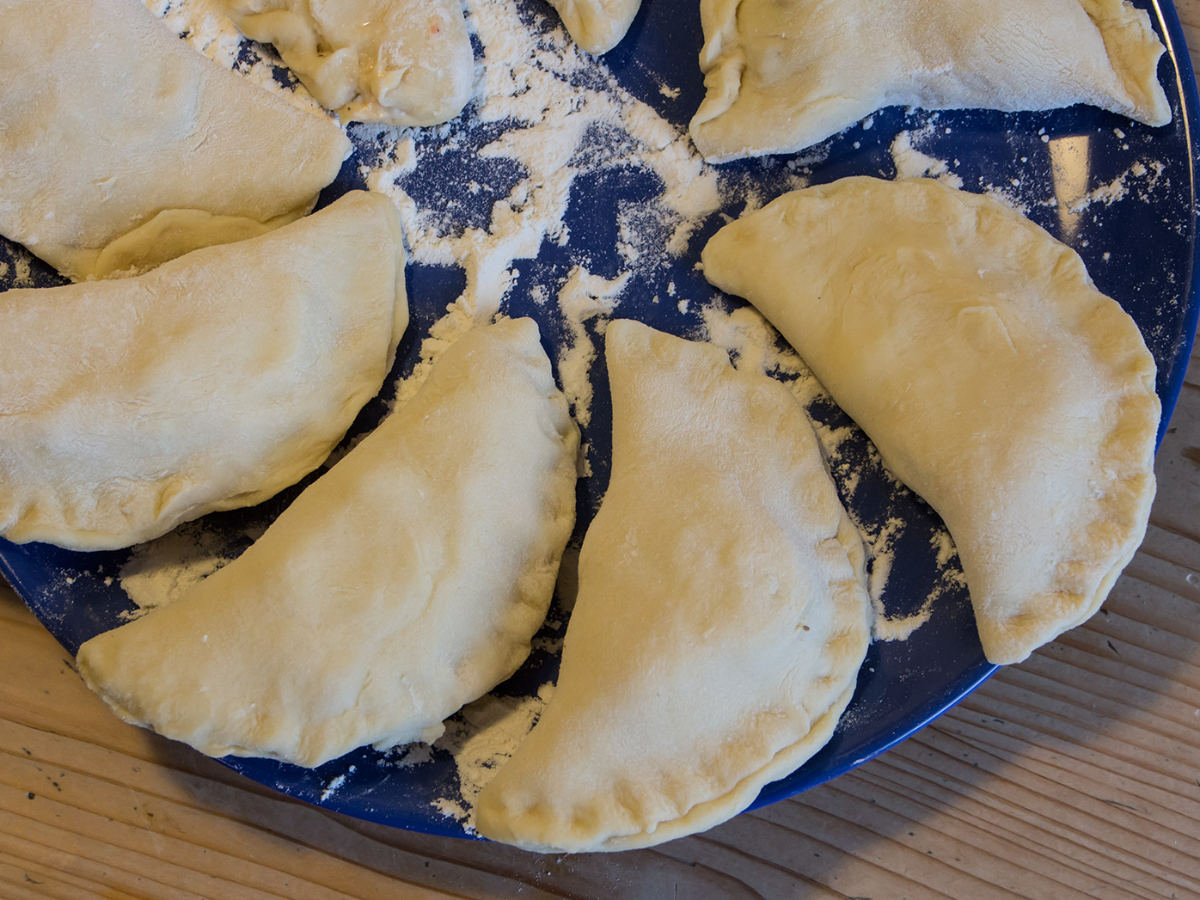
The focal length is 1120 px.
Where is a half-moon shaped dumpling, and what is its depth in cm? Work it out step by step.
Position in the image: (691, 614)
Edges: (625, 845), (757, 366)
Size in pixels = √((757 − 625)² + (845 − 366)²) = 497 px
True size ≈ 11.0 cm
Depth = focal length × true size ÷ size in pixels = 1120 × 11.0 ÷ 497 = 24.8 cm
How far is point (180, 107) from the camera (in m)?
0.277
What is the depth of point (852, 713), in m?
0.257
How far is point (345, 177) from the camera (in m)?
0.290
